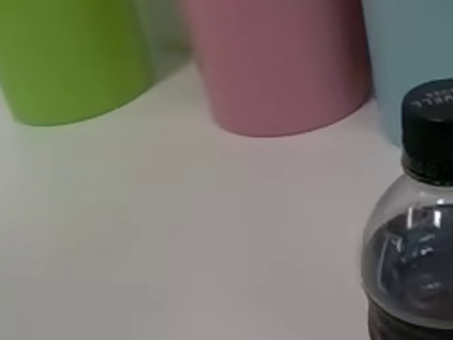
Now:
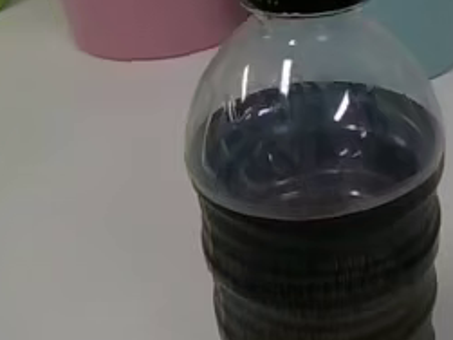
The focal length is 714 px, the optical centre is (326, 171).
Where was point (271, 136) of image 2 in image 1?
[429, 267]
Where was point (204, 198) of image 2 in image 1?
[377, 305]
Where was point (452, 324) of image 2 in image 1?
out of view
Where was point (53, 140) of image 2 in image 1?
[207, 215]
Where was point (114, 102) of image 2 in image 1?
[255, 178]
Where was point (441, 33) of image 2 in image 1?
out of view
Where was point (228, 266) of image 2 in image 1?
out of view
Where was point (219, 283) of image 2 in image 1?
out of view
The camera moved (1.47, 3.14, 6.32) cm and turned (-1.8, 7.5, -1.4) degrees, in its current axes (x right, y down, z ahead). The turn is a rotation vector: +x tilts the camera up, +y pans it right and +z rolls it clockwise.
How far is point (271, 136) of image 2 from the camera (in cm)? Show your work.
Match in image 1: (429, 267)
Lens distortion: small
With the camera's turn undone = (429, 267) rotated by (1.8, -7.5, 1.4) degrees = (333, 245)
Shift in y = 245 - 136 = 109 px
Pixels from centre = 245 - 171 = 74 px
Depth = (focal length * move down - pixels from centre * move ahead) / shift = (714 * 3.14 - 74 * 6.32) / 109 = (2241.96 - 467.68) / 109 = 1774.28 / 109 = 16.3 cm
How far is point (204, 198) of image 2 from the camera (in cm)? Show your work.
Match in image 1: (377, 305)
Lens distortion: small
With the camera's turn undone = (377, 305) rotated by (1.8, -7.5, 1.4) degrees = (280, 282)
Shift in y = 282 - 198 = 84 px
Pixels from centre = 282 - 171 = 111 px
Depth = (focal length * move down - pixels from centre * move ahead) / shift = (714 * 3.14 - 111 * 6.32) / 84 = (2241.96 - 701.52) / 84 = 1540.44 / 84 = 18.3 cm
